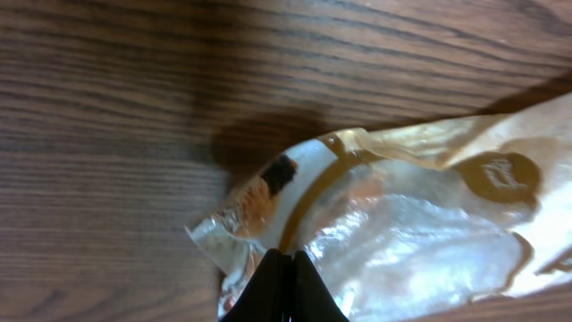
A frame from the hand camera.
What is the remaining forward travel for the fingers to reach the snack bag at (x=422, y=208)? No need to be exact.
4 cm forward.
Is the snack bag rightward of where the gripper currently is?
yes
